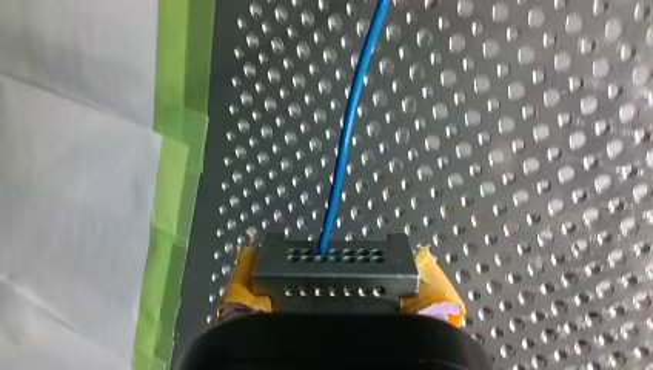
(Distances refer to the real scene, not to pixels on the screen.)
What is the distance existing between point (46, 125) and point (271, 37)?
251 millimetres

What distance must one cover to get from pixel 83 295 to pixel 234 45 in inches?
12.16

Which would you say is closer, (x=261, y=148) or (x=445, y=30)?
(x=445, y=30)

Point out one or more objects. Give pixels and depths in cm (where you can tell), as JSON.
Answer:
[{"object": "grey connector", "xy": [336, 267], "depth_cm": 11.7}, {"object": "blue cable", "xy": [350, 131]}]

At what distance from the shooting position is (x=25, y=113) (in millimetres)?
439

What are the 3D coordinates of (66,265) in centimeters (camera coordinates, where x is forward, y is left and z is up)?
(48.0, 26.9, -7.0)

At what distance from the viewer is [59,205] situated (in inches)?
18.22

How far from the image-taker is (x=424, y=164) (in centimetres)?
30.5

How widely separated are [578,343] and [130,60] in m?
0.39

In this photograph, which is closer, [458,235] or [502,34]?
[502,34]

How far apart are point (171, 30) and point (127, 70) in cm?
5.7

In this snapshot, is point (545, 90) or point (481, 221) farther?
point (481, 221)

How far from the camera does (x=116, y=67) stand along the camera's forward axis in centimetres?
38.3

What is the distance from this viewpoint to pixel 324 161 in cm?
33.3

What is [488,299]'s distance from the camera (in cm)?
30.9

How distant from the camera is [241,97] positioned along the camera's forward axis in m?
0.34

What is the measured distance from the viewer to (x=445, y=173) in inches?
11.84

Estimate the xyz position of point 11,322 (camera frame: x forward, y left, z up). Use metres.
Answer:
(0.555, 0.379, -0.149)
